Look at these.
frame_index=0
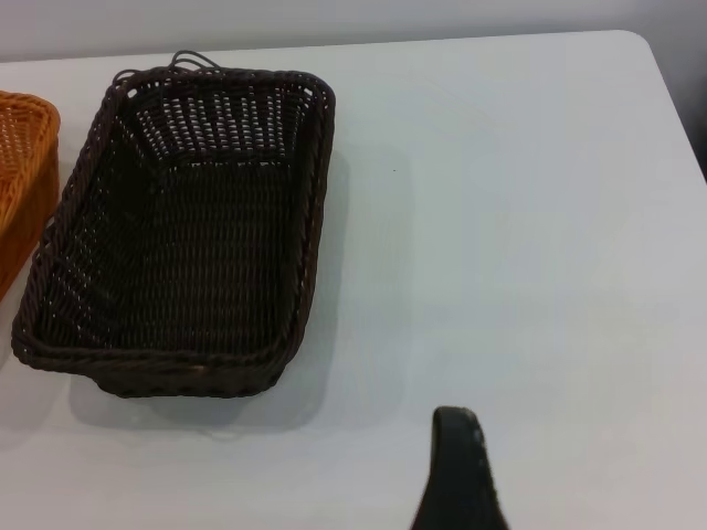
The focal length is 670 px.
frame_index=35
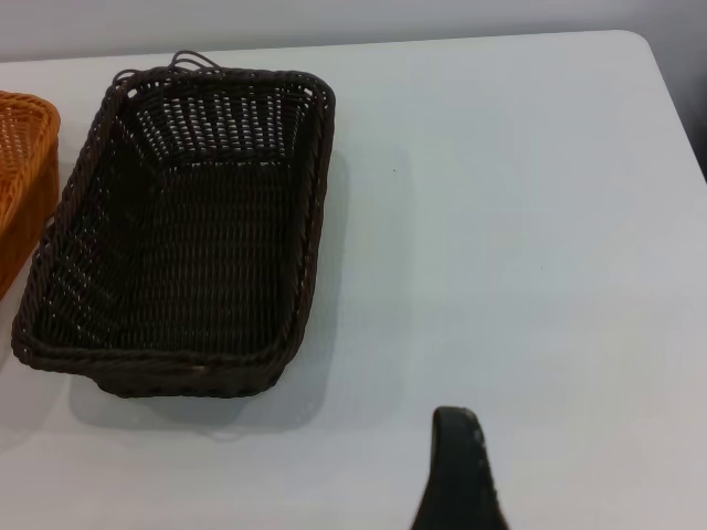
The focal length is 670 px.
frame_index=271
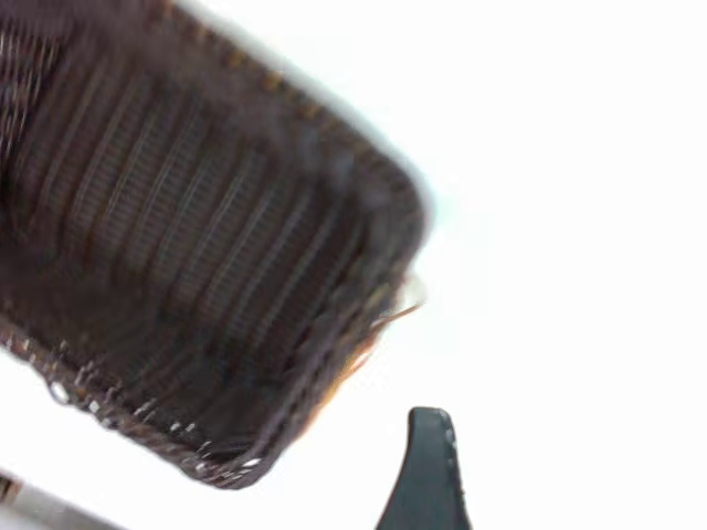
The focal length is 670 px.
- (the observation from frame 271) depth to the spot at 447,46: 18.4 inches
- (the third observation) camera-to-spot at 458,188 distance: 19.2 inches
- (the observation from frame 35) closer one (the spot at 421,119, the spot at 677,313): The spot at 677,313
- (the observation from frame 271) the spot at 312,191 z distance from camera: 17.8 inches
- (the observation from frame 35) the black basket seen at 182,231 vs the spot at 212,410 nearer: The spot at 212,410
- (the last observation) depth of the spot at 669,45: 18.4 inches
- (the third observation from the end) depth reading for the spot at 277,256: 23.3 inches
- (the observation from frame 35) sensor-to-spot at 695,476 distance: 18.5 inches
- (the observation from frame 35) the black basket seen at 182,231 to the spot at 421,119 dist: 10.2 inches
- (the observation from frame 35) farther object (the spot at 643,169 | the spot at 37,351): The spot at 643,169
